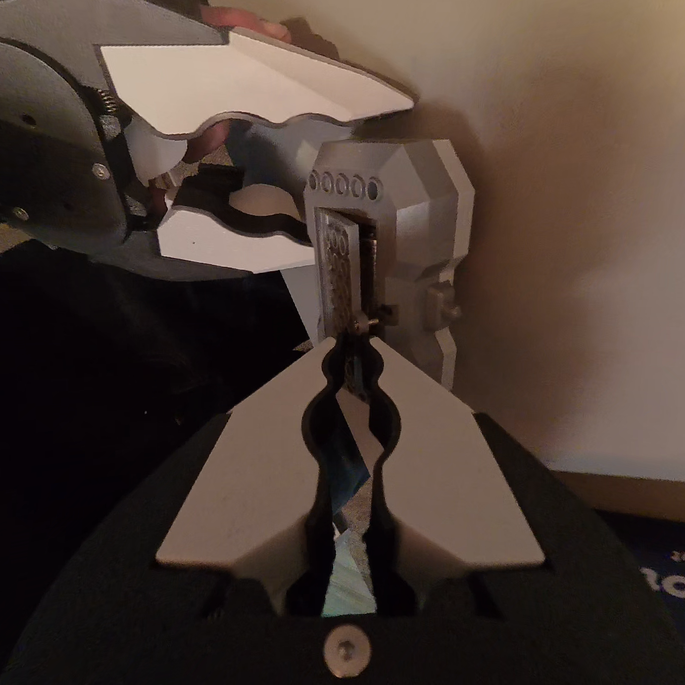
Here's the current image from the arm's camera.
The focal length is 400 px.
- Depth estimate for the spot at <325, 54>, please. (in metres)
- Around 0.187 m
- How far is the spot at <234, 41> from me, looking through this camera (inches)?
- Around 5.3 in
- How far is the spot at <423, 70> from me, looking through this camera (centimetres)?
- Around 16.0 cm
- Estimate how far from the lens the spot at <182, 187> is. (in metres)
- Around 0.178 m
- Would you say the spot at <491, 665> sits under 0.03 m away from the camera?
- No
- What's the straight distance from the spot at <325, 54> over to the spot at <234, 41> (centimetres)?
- Around 6.7 cm
